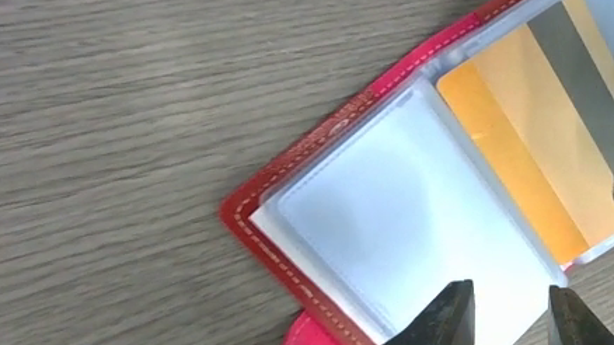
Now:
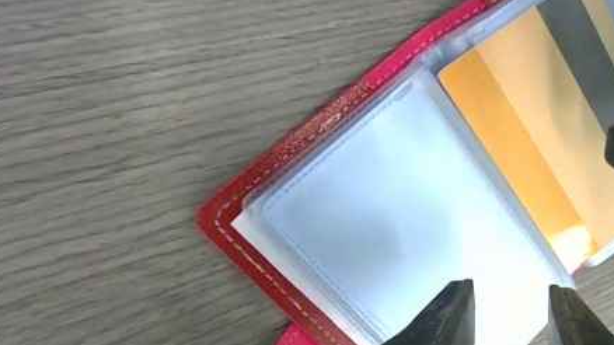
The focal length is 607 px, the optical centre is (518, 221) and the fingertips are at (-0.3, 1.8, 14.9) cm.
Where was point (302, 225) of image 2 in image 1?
[313, 220]
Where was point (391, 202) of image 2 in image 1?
[396, 202]
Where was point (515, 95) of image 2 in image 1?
[508, 105]
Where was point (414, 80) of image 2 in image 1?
[414, 89]
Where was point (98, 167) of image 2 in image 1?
[135, 166]
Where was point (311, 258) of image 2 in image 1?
[322, 251]
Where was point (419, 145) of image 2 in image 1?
[421, 149]
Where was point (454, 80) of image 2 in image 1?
[452, 90]
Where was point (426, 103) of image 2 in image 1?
[426, 110]
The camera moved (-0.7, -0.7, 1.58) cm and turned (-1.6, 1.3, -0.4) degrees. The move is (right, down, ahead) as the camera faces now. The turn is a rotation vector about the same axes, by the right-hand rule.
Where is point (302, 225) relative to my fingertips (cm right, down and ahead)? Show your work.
In image 1: (313, 220)
Lens distortion: small
With the camera's turn undone = (313, 220) rotated by (1.6, -1.3, 0.4) degrees = (298, 201)
Disparity in y = 201 − 225 = -24 px
Pixels from centre = 201 − 221 = -20 px
Depth = (focal length × move down − pixels from centre × move ahead) / disparity = (607 × (-0.7) − (-20) × 1.58) / (-24) = (-424.9 − (-31.6)) / (-24) = -393.3 / (-24) = 16.4 cm
Right of the camera = (x − centre x) × depth / focal length = (302 − 518) × 16.4 / 607 = -5.8 cm
Down from the camera = (y − centre y) × depth / focal length = (225 − 221) × 16.4 / 607 = 0.1 cm
Offset = (right, down, depth) − fingertips = (-5.8, 0.1, 16.4) − (-0.3, 1.8, 14.9) = (-5.5, -1.7, 1.5) cm
Between the fingers? no
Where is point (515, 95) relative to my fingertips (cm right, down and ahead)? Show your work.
In image 1: (508, 105)
Lens distortion: small
With the camera's turn undone = (508, 105) rotated by (1.6, -1.3, 0.4) degrees = (495, 87)
Disparity in x = 495 − 515 = -20 px
Pixels from centre = 495 − 518 = -23 px
Depth = (focal length × move right − pixels from centre × move ahead) / disparity = (607 × (-0.7) − (-23) × 1.58) / (-20) = (-424.9 − (-36.34)) / (-20) = -388.56 / (-20) = 19.4 cm
Right of the camera = (x − centre x) × depth / focal length = (515 − 518) × 19.4 / 607 = -0.1 cm
Down from the camera = (y − centre y) × depth / focal length = (95 − 221) × 19.4 / 607 = -4.0 cm
Offset = (right, down, depth) − fingertips = (-0.1, -4.0, 19.4) − (-0.3, 1.8, 14.9) = (0.2, -5.8, 4.5) cm
Between the fingers? no
